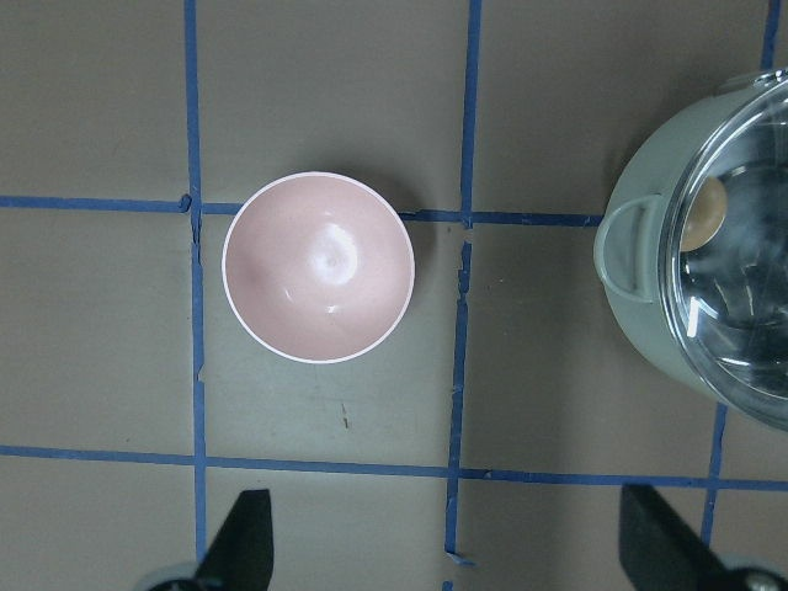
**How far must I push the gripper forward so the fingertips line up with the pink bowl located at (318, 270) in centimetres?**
Around 34.7 cm

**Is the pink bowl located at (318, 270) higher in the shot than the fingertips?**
Yes

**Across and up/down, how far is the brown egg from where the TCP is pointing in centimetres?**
Right 21.8 cm and up 9.7 cm

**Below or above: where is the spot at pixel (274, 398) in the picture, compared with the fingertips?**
Above

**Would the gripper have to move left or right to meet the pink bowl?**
Left

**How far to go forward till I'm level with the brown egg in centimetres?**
Around 27.0 cm

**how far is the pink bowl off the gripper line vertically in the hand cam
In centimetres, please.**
Up 4.5 cm

